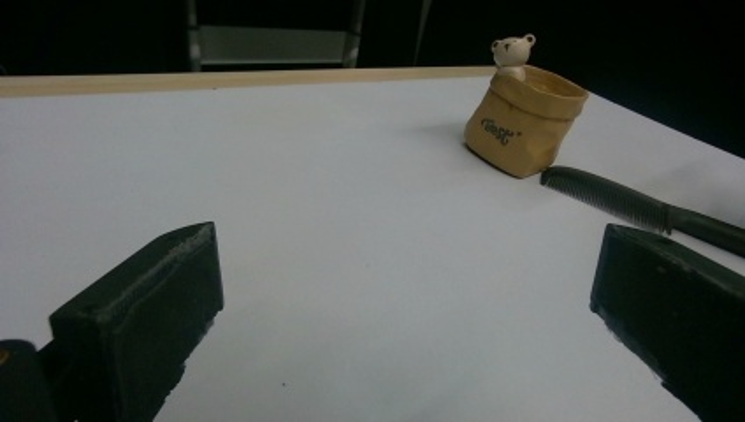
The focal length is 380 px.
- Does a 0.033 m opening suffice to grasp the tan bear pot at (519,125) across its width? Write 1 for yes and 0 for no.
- 0
